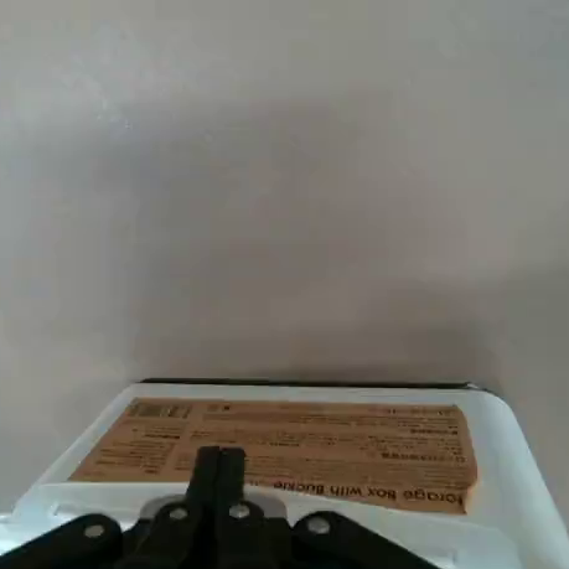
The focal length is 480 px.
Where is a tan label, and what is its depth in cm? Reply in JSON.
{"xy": [404, 458], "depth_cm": 17.8}
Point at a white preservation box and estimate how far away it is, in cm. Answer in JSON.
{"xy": [510, 546], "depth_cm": 13.6}
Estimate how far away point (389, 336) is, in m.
0.221
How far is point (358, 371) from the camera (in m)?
0.233
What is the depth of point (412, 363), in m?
0.224
